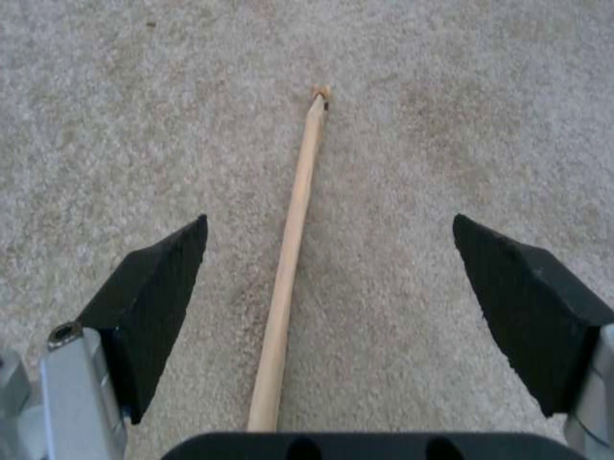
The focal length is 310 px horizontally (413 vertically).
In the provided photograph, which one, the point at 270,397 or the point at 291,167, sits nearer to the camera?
the point at 270,397

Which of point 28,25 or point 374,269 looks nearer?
point 374,269

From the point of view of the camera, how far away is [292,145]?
28.5cm

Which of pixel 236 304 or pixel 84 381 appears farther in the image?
pixel 236 304

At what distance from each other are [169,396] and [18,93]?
273mm

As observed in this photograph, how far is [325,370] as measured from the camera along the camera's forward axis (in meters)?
0.21

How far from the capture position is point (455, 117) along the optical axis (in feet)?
1.00

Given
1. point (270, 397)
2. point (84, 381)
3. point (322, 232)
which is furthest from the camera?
point (322, 232)

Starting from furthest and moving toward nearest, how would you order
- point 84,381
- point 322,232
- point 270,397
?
point 322,232 > point 270,397 > point 84,381

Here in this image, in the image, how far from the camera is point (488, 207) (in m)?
0.27

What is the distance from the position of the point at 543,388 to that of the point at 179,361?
0.20m

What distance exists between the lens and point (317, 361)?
0.711 ft

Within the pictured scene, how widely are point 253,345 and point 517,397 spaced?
0.19 meters

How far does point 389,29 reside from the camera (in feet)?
1.14

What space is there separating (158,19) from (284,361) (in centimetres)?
30.6

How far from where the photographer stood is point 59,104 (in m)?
0.29

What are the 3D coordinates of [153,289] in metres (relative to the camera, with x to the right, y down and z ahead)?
(-0.044, 0.012, 0.087)

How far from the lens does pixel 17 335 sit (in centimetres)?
21.0

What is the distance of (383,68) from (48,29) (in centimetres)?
35.8

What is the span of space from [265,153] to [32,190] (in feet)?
0.63

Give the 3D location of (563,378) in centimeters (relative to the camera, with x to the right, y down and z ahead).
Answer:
(6.4, 2.8, 7.8)

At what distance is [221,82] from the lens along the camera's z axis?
12.18 inches

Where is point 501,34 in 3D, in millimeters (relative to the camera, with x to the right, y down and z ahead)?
(218, -170, 352)
